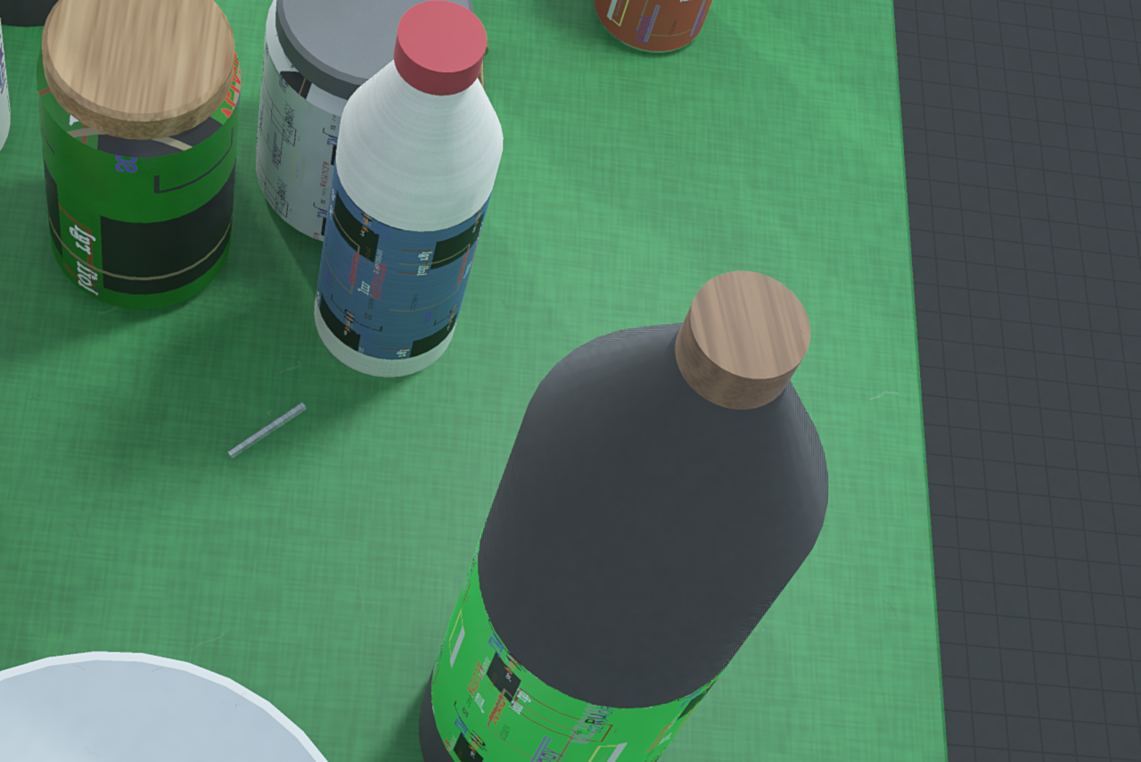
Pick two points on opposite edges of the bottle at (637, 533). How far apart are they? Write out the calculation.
Real span ≈ 8.5 cm
Edges: (500, 483), (784, 587)
Span in pixels = √((784 − 500)² + (587 − 483)²) = 302 px
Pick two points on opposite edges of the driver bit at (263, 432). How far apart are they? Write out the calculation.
Real span ≈ 3.7 cm
Edges: (228, 456), (304, 405)
Span in pixels = √((304 − 228)² + (456 − 405)²) = 92 px
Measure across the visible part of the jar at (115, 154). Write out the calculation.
Real span ≈ 7.0 cm
Edges: (43, 154), (235, 154)
Span in pixels = 235 − 43 = 192 px
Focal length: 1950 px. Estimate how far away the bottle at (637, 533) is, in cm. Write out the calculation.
Depth = focal length × real span / span in pixels = 1950 × 8.5 / 302 = 54.9 cm
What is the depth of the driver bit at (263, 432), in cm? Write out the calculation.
Depth = focal length × real span / span in pixels = 1950 × 3.7 / 92 = 78.4 cm
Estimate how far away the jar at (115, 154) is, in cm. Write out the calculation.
Depth = focal length × real span / span in pixels = 1950 × 7.0 / 192 = 71.1 cm
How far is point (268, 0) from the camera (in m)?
0.877
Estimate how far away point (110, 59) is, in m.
0.685
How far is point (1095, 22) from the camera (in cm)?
222.0
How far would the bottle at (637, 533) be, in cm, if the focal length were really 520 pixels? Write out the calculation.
Depth = focal length × real span / span in pixels = 520 × 8.5 / 302 = 14.6 cm
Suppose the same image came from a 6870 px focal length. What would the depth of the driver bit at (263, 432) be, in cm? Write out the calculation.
Depth = focal length × real span / span in pixels = 6870 × 3.7 / 92 = 276.3 cm
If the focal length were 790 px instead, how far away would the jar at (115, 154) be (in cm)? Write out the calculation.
Depth = focal length × real span / span in pixels = 790 × 7.0 / 192 = 28.8 cm
